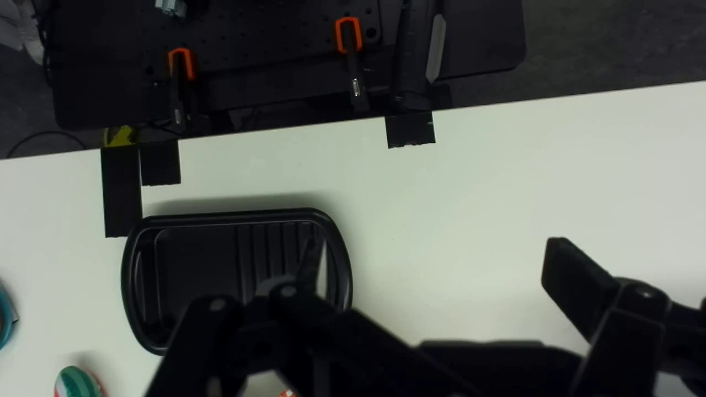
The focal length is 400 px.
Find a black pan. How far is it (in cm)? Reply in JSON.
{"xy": [236, 218], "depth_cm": 45.0}
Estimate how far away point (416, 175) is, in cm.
44.5
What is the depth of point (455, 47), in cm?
47.8
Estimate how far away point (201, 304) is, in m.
0.107
